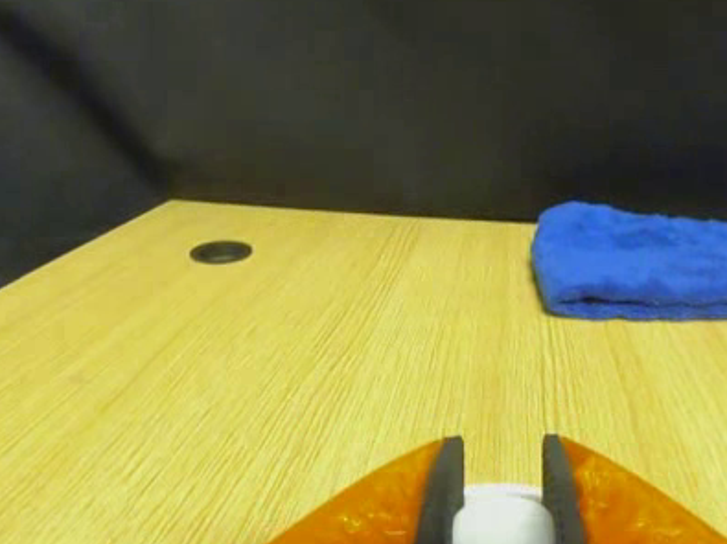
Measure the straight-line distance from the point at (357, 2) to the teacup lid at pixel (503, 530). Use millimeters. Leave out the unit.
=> 529
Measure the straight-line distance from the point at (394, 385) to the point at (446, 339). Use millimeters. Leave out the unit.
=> 67
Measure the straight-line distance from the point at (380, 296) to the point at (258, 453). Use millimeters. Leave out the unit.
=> 210
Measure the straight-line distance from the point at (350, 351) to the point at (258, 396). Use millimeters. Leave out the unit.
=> 77
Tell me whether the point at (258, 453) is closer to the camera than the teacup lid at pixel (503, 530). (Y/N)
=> N
